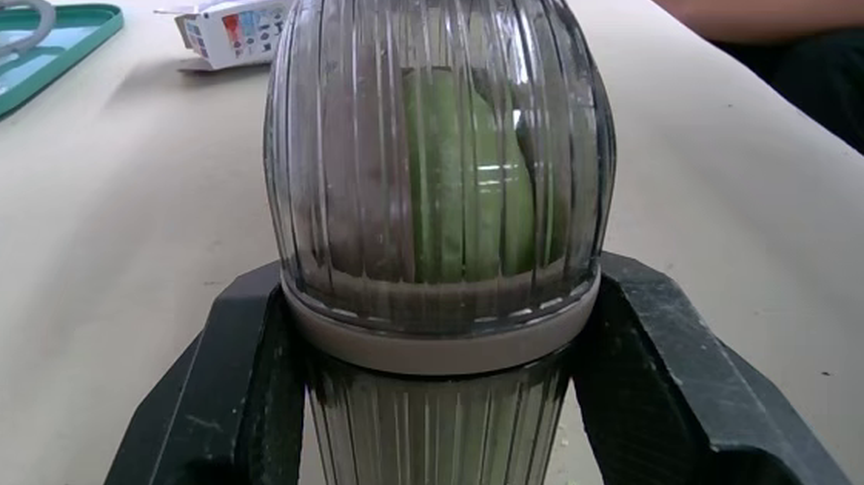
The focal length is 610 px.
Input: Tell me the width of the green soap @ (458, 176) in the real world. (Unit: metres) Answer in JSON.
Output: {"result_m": 0.012}
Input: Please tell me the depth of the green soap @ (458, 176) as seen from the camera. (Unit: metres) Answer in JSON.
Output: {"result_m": 0.063}
